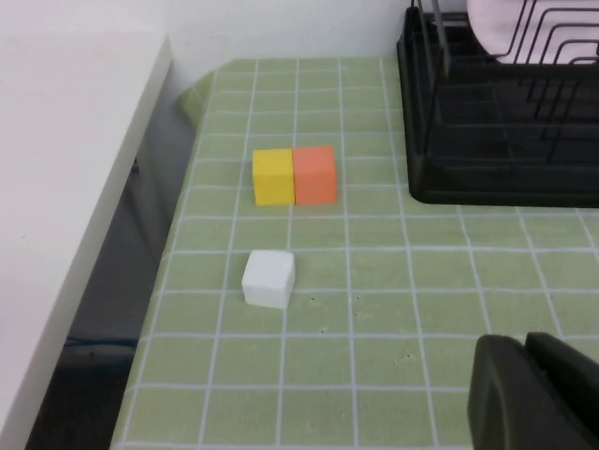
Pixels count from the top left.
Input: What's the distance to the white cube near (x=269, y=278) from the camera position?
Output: Depth: 41.8 centimetres.
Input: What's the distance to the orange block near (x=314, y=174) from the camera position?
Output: Depth: 49.0 centimetres.
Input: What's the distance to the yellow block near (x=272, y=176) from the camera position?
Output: Depth: 49.1 centimetres.
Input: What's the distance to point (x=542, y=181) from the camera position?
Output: Depth: 48.2 centimetres.
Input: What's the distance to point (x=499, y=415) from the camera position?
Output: Depth: 9.2 centimetres.
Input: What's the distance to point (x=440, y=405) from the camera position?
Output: Depth: 37.1 centimetres.
